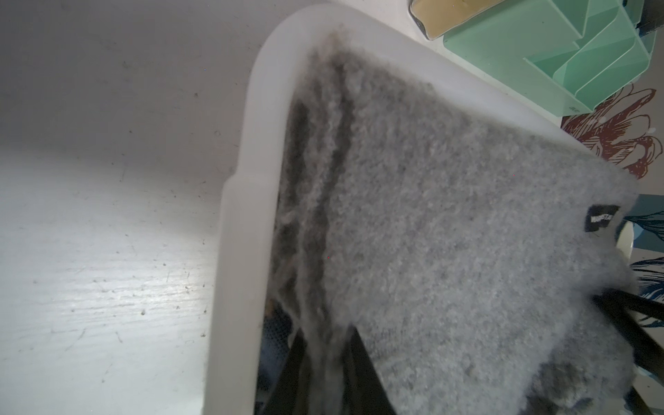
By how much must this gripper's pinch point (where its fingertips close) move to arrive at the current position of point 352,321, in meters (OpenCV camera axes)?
(0.009, -0.007, -0.005)

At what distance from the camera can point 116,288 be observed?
14.5cm

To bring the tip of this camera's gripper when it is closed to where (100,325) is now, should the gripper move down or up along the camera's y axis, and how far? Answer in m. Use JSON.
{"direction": "down", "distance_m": 0.020}

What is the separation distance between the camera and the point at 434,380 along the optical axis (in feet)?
0.351

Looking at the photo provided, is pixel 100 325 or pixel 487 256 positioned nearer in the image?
pixel 487 256

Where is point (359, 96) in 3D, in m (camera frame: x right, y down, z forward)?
(0.009, -0.030, 0.071)

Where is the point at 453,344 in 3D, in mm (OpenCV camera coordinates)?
(58, 61, 106)

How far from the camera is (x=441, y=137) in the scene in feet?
0.276

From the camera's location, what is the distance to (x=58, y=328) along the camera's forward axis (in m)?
0.134

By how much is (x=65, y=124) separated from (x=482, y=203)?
0.212m

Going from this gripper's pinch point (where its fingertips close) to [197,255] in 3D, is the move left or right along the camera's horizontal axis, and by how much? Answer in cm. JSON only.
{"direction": "left", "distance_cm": 9.2}

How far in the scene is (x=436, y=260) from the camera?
0.094m

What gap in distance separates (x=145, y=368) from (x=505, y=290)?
0.224 metres

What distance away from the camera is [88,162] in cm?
13.1

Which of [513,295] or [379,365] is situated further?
[513,295]

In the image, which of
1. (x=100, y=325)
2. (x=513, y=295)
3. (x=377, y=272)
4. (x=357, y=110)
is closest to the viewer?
(x=357, y=110)

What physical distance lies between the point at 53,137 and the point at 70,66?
0.037m

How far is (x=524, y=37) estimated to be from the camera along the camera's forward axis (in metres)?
0.226

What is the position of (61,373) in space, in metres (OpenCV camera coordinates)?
(-0.158, 0.094, 0.137)

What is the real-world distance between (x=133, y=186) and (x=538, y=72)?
0.426 metres

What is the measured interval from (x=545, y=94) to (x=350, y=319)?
0.437m

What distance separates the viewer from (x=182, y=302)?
0.163 metres

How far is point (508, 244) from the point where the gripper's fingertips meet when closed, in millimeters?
92

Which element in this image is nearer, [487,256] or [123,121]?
[487,256]

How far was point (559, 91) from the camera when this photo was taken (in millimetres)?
325

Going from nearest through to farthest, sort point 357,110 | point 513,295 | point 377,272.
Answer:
point 357,110, point 377,272, point 513,295

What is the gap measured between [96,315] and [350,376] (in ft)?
0.538
